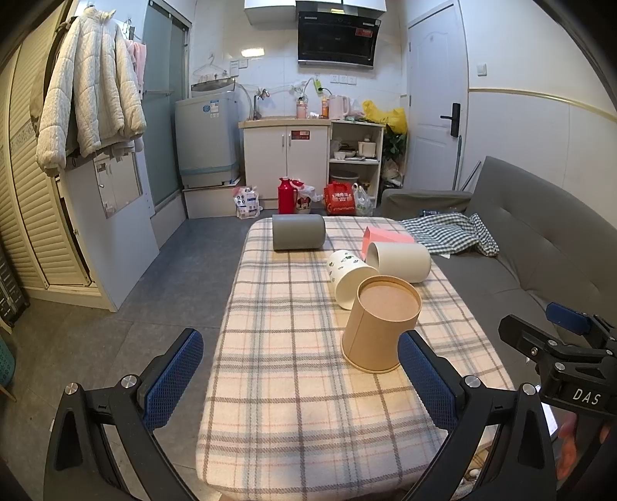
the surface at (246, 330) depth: 0.31 meters
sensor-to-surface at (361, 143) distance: 1.90 meters
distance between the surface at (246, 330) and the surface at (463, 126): 1.70 meters
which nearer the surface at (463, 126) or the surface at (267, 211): the surface at (463, 126)
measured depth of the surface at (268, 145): 1.76 meters
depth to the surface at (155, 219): 1.45 meters
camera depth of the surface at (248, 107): 1.89 meters
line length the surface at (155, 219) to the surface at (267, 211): 0.95 meters
